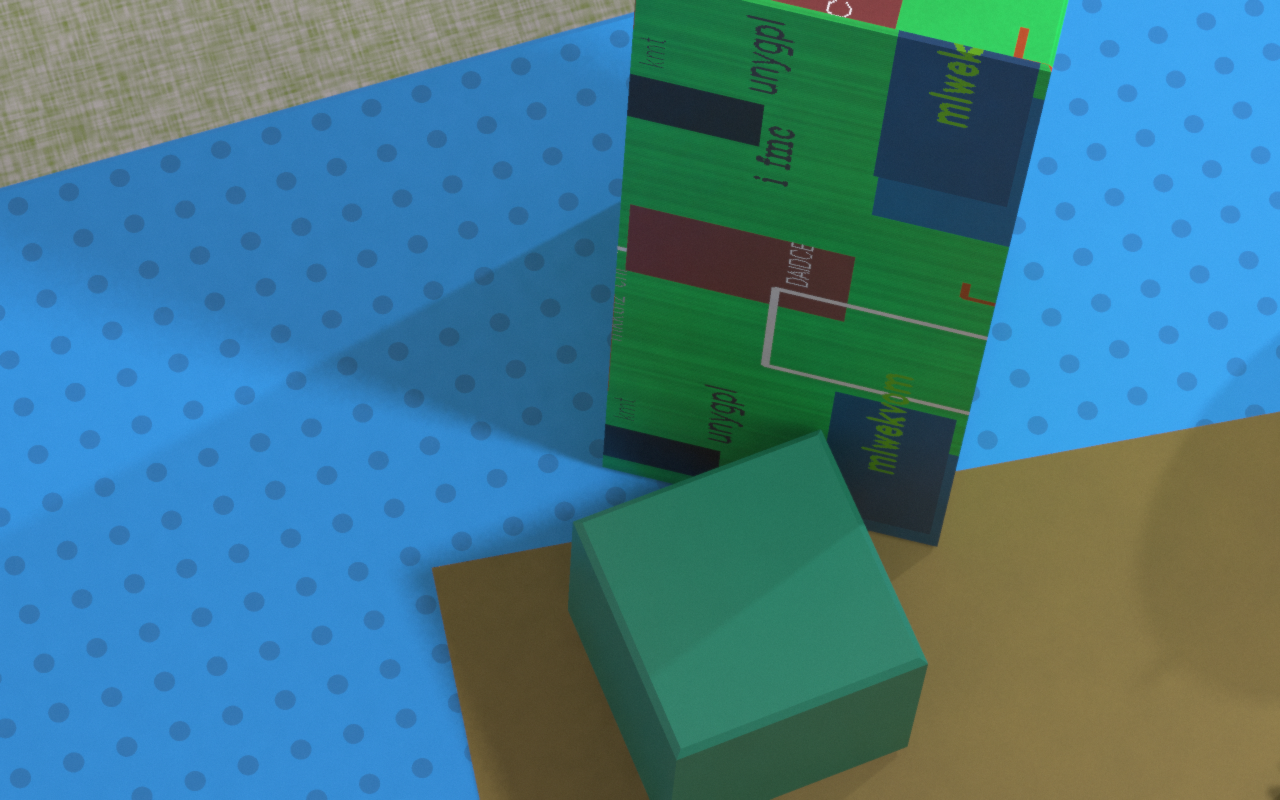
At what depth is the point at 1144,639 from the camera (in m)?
1.05

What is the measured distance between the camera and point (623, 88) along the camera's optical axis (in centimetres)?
109.4

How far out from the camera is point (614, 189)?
1085mm

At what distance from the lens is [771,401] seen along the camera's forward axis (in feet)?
3.31

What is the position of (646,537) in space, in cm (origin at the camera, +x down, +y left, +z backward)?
(2.6, -0.1, -99.9)

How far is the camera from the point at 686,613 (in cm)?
99.3

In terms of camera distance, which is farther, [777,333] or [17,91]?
[17,91]

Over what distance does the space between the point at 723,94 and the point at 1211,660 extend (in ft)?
0.71

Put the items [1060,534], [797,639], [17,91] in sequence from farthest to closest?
[17,91]
[1060,534]
[797,639]

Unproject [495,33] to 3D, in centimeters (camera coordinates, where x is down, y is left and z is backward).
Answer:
(-13.4, 5.3, -189.8)

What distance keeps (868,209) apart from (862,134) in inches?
1.15

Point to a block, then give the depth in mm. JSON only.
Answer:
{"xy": [745, 628], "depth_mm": 993}

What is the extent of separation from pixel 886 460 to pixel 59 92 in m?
0.91

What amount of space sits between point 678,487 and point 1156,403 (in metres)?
0.12

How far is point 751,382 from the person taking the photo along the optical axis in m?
1.00

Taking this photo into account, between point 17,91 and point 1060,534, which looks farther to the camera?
point 17,91

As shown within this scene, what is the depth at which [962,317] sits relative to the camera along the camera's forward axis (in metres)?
0.95

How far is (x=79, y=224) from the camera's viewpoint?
1.08 meters
